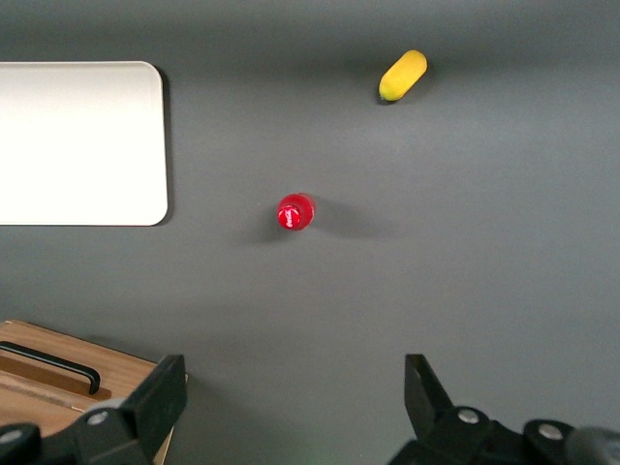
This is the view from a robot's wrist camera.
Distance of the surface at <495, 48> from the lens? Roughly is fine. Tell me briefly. That's 593 millimetres.
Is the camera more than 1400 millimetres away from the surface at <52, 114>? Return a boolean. False
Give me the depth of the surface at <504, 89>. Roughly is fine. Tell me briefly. Approximately 600 millimetres.
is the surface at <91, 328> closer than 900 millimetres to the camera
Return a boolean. True
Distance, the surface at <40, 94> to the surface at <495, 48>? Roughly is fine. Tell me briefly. Somewhere around 750 millimetres.
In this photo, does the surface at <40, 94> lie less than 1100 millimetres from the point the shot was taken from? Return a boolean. True
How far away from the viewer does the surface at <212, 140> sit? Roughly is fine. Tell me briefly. The camera is 620 millimetres from the surface at <212, 140>.
